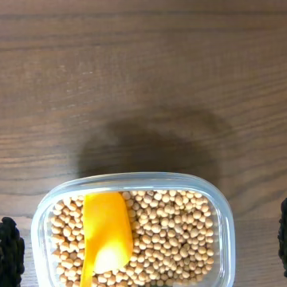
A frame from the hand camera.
lateral move to align with the beans at (167, 240)	2 centimeters to the right
fingers to the beans at (167, 240) forward along the approach axis	10 centimeters
Up/down (gripper camera) from the gripper axis to the beans at (167, 240)	Down
